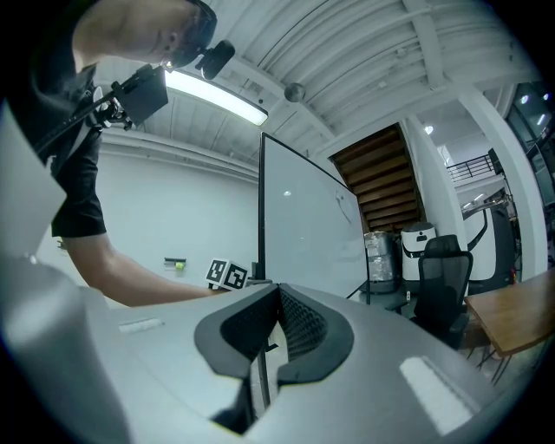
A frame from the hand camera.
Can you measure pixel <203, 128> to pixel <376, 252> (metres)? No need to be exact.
Just about 3.34 metres.
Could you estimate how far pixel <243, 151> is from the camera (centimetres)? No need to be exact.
I'd say 211 centimetres.
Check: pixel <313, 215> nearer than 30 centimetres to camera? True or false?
false
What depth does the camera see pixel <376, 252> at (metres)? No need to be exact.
Estimated at 1.86 metres.
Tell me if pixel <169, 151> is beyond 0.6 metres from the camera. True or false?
true
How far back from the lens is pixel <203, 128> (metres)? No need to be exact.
Its depth is about 1.53 metres.
